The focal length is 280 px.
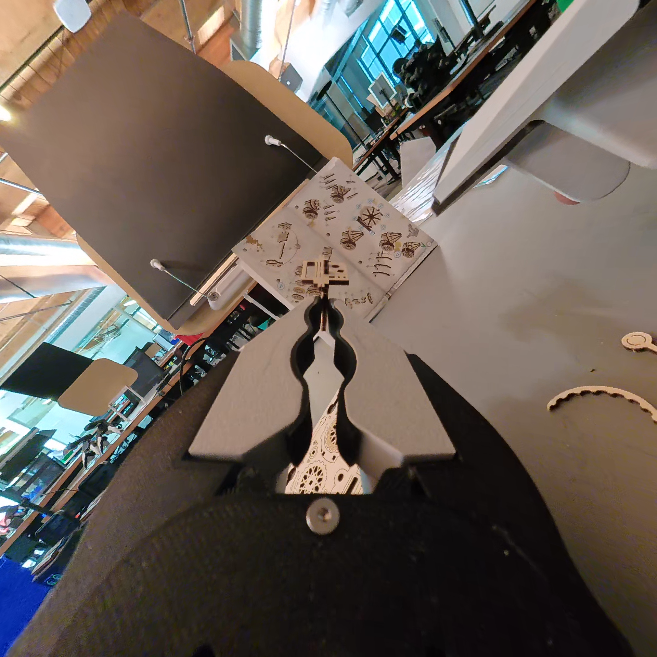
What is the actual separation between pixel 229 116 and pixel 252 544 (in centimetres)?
45.8

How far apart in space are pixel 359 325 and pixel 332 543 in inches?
2.98

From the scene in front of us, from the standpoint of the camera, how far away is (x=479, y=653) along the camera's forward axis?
1.44 inches

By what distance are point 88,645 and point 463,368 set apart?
188mm

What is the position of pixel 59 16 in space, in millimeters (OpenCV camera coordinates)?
(-2044, -2366, 2093)

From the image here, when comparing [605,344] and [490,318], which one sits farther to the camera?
[490,318]

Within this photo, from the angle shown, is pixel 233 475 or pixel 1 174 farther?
pixel 1 174

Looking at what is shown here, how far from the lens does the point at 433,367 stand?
19.9 cm

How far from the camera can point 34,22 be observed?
2103 mm

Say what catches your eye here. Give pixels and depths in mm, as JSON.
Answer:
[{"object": "small wooden sub-assembly", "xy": [321, 273], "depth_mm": 144}, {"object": "instruction sheet", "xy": [341, 227], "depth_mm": 329}, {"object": "worktop", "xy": [515, 284], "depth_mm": 196}]

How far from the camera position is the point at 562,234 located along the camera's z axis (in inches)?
7.72

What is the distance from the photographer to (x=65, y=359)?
57.16 inches

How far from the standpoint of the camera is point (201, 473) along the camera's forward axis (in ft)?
0.199

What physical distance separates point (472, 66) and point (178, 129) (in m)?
2.171

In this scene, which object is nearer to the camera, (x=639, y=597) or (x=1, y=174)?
(x=639, y=597)

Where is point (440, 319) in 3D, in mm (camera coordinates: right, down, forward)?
(93, -8, 230)

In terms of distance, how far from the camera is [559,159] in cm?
12.5

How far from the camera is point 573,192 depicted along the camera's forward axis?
5.03 inches
